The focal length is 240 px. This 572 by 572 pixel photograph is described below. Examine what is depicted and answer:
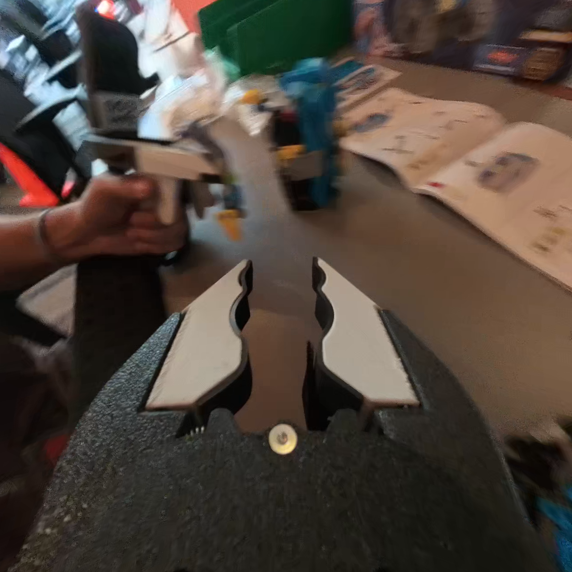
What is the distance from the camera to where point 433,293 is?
0.660 feet

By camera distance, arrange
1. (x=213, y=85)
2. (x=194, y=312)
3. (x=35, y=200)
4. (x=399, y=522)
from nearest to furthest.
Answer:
(x=399, y=522), (x=194, y=312), (x=213, y=85), (x=35, y=200)

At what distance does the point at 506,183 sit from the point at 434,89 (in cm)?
21.0

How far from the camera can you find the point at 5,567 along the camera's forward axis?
19.7 centimetres

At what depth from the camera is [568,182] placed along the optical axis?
0.21 meters

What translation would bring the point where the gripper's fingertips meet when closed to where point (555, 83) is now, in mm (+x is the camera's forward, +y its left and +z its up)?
(129, -316, 221)

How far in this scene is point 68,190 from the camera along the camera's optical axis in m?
1.10

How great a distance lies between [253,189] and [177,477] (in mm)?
330

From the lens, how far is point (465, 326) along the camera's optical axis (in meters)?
0.18

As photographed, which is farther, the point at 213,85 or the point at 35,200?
the point at 35,200

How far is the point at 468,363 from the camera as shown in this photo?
0.562ft

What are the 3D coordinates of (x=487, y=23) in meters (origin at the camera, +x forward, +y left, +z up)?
(0.287, -0.240, 0.313)

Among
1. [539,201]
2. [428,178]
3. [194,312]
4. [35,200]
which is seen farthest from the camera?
[35,200]

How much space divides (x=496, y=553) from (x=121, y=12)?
10.845 feet

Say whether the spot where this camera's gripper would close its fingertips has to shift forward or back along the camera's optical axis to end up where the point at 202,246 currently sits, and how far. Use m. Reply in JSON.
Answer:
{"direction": "forward", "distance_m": 0.148}

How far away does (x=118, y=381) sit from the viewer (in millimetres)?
68

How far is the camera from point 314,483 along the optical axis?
0.04 m

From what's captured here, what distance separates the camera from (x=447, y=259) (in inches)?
8.38

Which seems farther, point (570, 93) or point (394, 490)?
point (570, 93)

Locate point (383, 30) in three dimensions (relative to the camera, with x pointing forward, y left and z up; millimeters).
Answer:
(381, -155, 406)

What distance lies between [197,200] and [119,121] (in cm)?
11.5

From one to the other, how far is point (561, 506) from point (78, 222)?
42.1cm

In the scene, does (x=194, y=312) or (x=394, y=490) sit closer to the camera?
(x=394, y=490)

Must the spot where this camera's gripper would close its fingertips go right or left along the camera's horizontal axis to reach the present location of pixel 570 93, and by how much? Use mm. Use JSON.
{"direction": "right", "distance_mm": 319}

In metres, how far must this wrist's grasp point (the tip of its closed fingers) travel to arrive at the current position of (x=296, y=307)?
0.08

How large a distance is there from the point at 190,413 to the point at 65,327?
168.2 centimetres

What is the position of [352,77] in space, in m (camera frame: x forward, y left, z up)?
(0.405, -0.112, 0.351)
